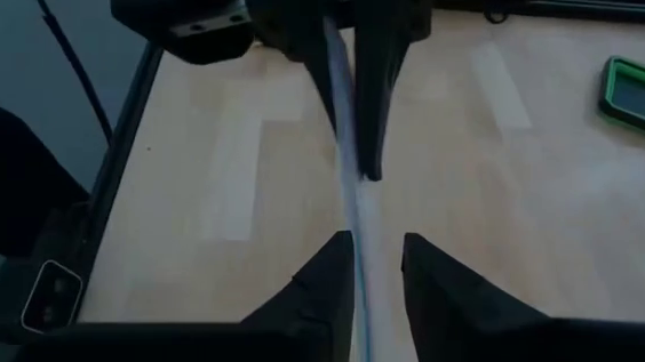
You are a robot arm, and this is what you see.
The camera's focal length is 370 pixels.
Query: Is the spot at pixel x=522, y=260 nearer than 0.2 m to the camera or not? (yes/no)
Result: no
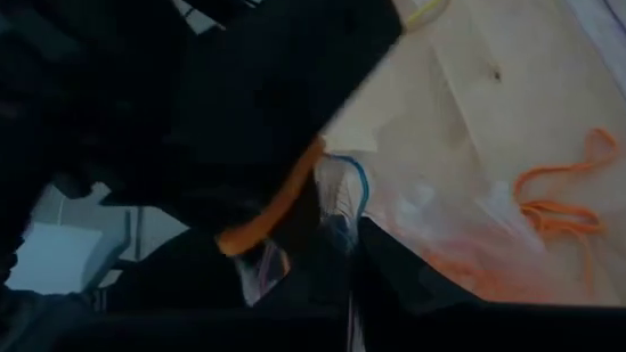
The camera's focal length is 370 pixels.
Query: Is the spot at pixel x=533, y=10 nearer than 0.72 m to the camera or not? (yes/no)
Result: yes
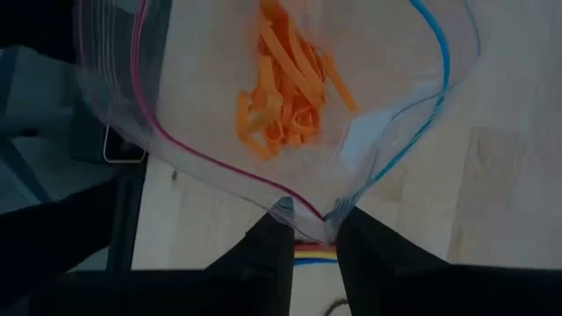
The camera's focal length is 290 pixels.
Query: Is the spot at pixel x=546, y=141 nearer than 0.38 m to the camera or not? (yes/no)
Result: yes
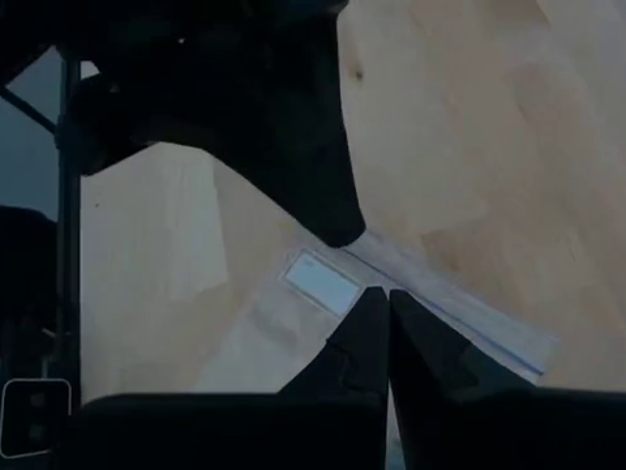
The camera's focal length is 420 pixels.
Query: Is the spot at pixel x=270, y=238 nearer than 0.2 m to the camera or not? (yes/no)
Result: no
